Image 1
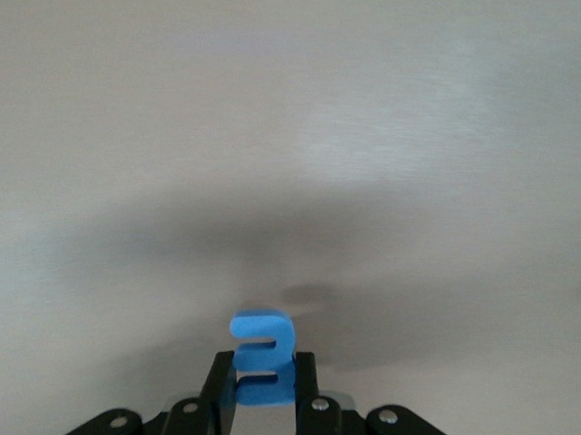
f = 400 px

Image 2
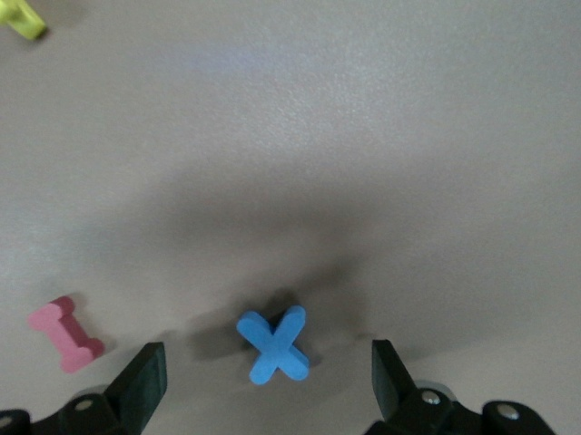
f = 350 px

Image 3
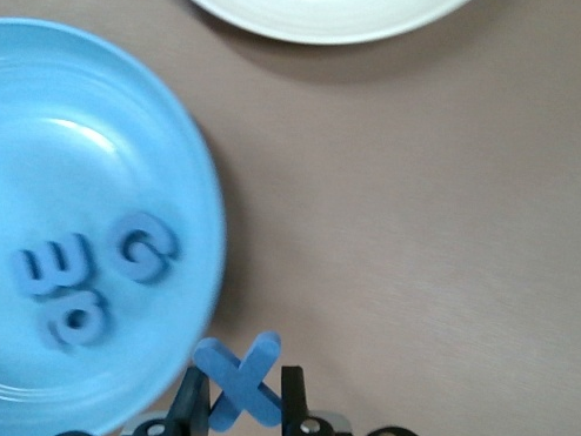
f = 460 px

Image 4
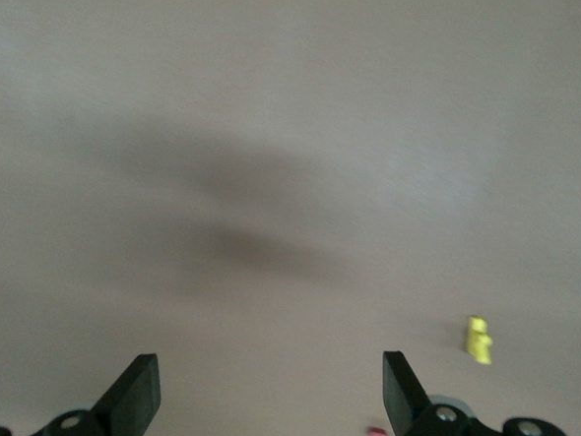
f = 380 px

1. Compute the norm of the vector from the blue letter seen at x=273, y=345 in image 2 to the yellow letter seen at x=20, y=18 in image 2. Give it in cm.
15.5
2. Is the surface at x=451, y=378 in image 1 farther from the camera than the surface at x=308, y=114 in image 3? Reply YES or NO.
NO
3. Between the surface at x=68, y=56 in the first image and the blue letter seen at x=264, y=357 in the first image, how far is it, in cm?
14.5
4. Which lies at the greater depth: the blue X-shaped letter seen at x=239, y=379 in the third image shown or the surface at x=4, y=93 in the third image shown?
surface at x=4, y=93 in the third image shown
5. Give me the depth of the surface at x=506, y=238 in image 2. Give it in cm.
14.6
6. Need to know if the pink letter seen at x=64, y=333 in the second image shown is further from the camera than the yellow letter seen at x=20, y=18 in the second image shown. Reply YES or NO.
YES
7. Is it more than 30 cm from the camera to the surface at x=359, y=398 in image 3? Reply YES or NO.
NO
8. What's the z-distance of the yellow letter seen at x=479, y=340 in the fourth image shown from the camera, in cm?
32.4
